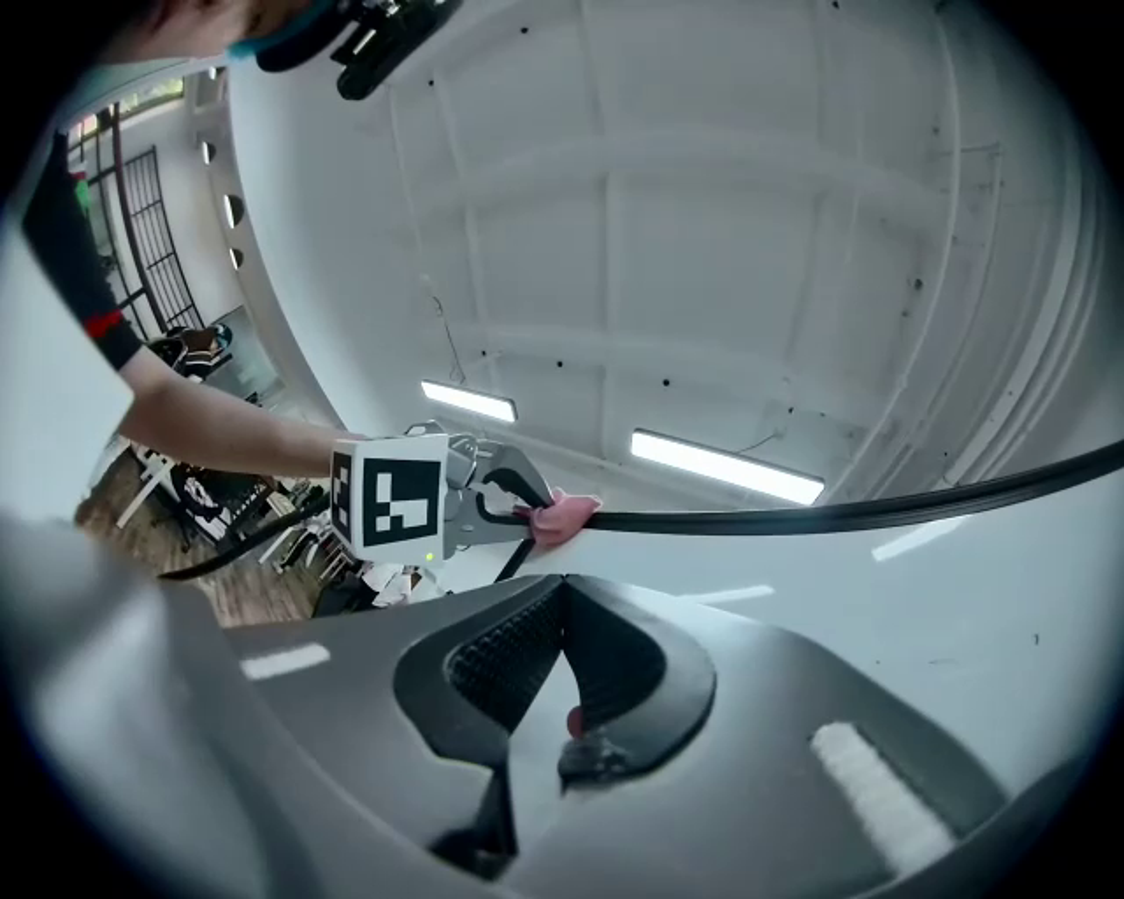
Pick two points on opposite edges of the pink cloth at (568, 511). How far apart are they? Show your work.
Real span ≈ 7.0 cm
Endpoints: (532, 530), (596, 497)
Span in pixels = √((596 - 532)² + (530 - 497)²) = 72 px
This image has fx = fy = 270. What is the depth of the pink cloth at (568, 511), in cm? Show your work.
Depth = focal length × real span / span in pixels = 270 × 7.0 / 72 = 26.2 cm
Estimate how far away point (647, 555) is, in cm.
20.6
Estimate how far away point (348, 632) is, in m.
0.066
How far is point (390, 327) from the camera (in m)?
3.071
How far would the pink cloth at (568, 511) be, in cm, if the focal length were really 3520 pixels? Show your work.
Depth = focal length × real span / span in pixels = 3520 × 7.0 / 72 = 342.2 cm
